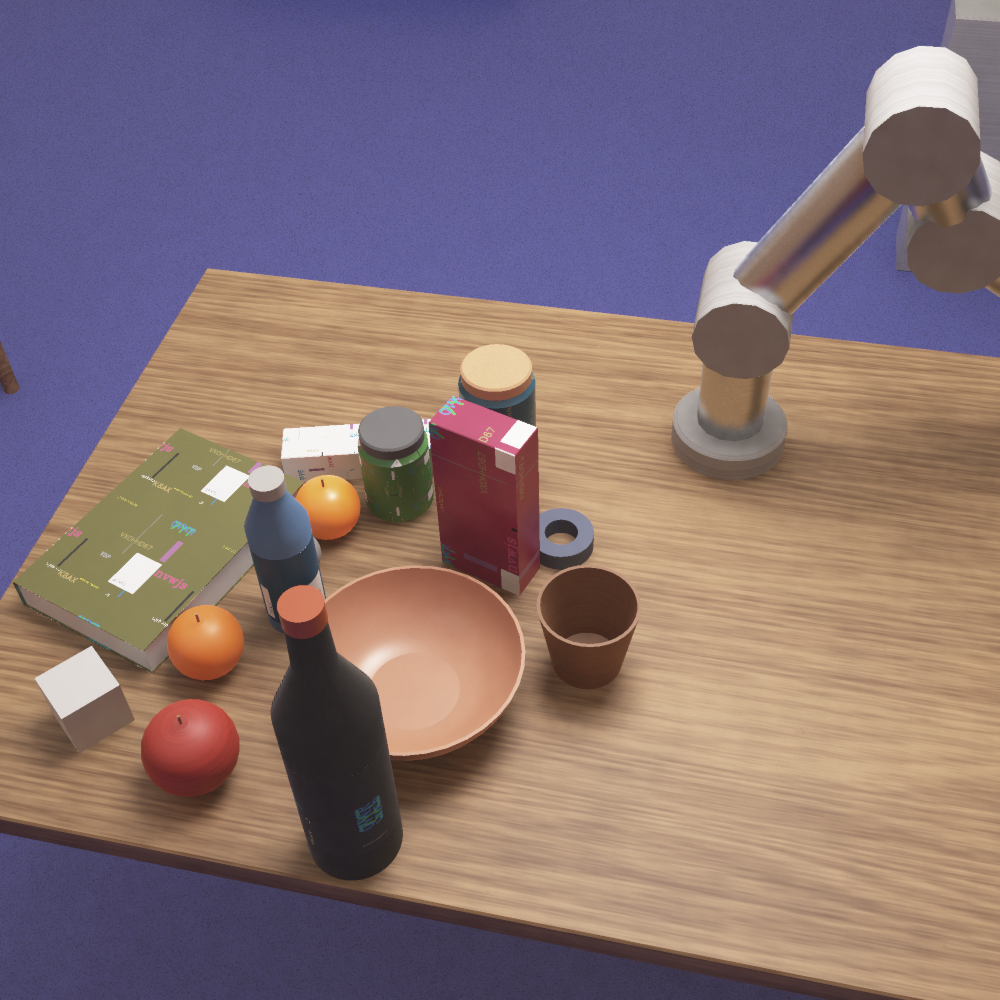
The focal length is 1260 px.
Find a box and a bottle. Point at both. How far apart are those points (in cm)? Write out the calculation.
Box: at (487, 493), depth ≈ 109.7 cm
Bottle: at (279, 540), depth ≈ 106.3 cm
Difference across the image ≈ 18.0 cm
Depth difference = 109.7 − 106.3 = 3.4 cm
Straight-line distance = √(difference across the image² + depth difference²) = √(18.0² + 3.4²) = 18.3 cm
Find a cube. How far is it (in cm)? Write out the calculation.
Position in the image: (85, 699)
Edge pixels: (63, 662), (108, 735)
Apparent span = √((108 − 63)² + (735 − 662)²) = 86 px
Real span ≈ 7.4 cm
Depth = focal length × real span / apparent span = 1260 × 7.4 / 86 = 108.4 cm
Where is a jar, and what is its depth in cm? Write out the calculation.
Position in the image: (395, 464)
Edge pixels: (387, 407), (404, 520)
Apparent span = √((404 − 387)² + (520 − 407)²) = 114 px
Real span ≈ 11.3 cm
Depth = focal length × real span / apparent span = 1260 × 11.3 / 114 = 124.9 cm
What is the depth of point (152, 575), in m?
1.165
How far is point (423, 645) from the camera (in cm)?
113.6
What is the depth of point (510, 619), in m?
1.093
